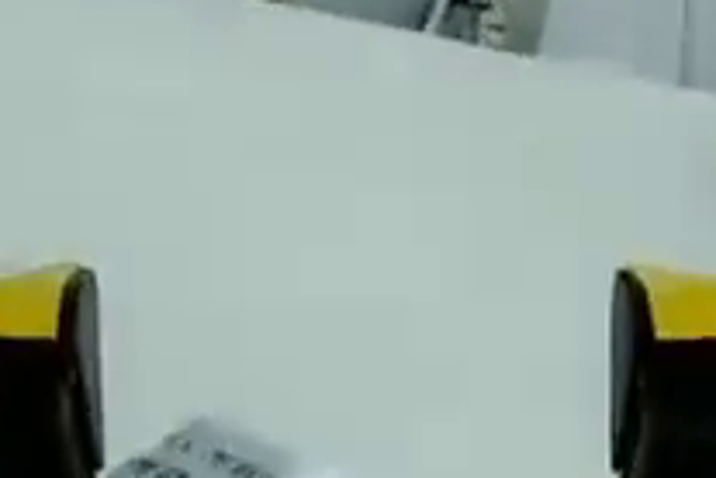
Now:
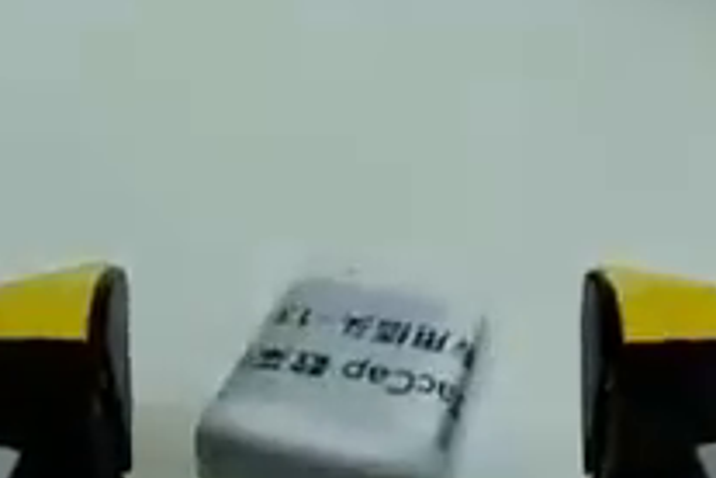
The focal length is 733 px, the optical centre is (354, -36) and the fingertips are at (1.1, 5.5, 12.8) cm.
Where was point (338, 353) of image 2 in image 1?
[195, 473]
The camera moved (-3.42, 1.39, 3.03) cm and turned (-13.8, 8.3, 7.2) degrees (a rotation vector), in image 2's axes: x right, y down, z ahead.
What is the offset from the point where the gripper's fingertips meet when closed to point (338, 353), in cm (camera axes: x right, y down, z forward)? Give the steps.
Match in image 1: (195, 473)
Lens distortion: too large to triangulate
Estimated depth ≈ 9.8 cm
Right of the camera ≈ -0.2 cm
Down from the camera ≈ 5.7 cm
Offset = (right, down, depth) - fingertips = (-0.2, 5.7, 9.8) - (1.1, 5.5, 12.8) = (-1.3, 0.2, -3.0) cm
Between the fingers? maybe
